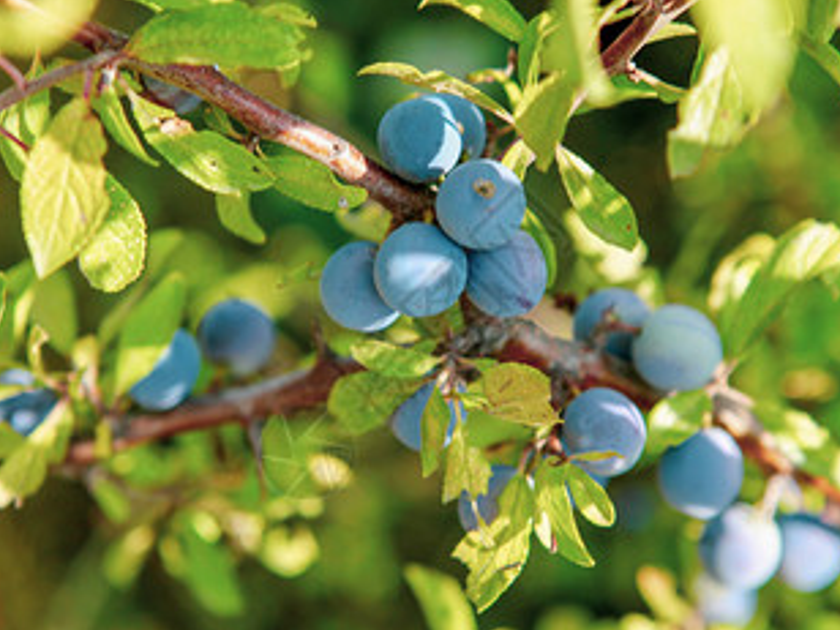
<question>How much distance separates the camera from the blue berry cluster at column 445, row 244? Tell me briefly.</question>
<answer>Approximately 21.6 cm.</answer>
<question>Camera distance of the green leaf at column 64, row 189? Tell me briefly.</question>
<answer>Looks like 17.9 cm.</answer>
<question>distance from camera to the blueberry at column 421, row 271? Tell me briefly.</question>
<answer>Looks like 21.3 cm.</answer>
<question>Give me the difference in range between the surface at column 800, row 252 and the surface at column 432, row 129, the first being farther. Answer in a sentence.</question>
<answer>It's 4.0 cm deeper.</answer>
<question>What's the range from the camera to the surface at column 124, row 227? Tell me briefly.</question>
<answer>Around 20.8 cm.</answer>
